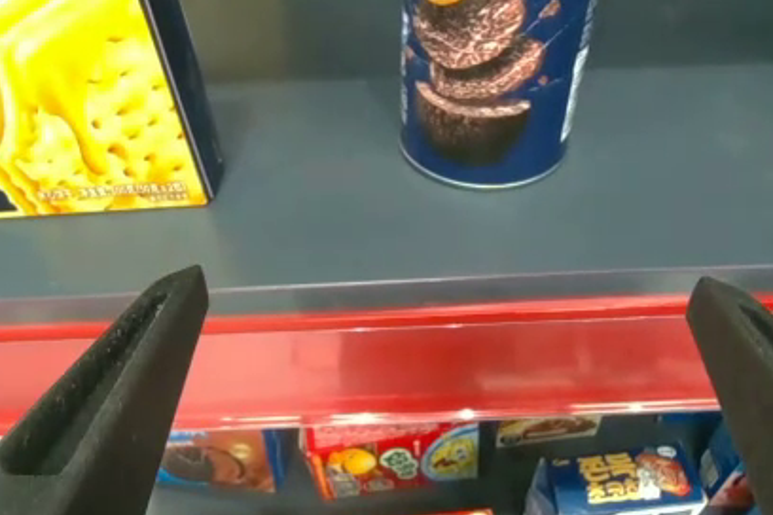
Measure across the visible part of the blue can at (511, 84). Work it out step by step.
Physical span ≈ 6.2 cm
Endpoints: (404, 84), (578, 84)
Apparent span = 578 - 404 = 174 px
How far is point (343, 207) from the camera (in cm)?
23.6
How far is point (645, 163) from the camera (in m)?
0.25
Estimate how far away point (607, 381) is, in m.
0.22
